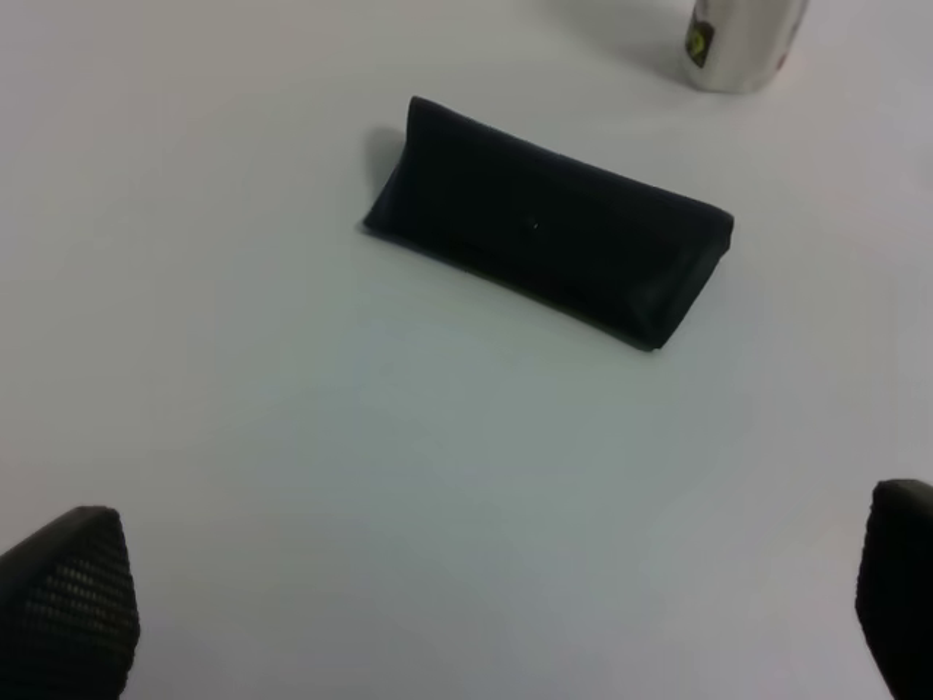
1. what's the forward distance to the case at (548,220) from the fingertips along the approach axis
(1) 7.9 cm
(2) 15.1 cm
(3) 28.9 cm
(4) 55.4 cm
(3) 28.9 cm
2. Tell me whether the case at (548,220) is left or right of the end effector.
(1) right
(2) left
(1) right
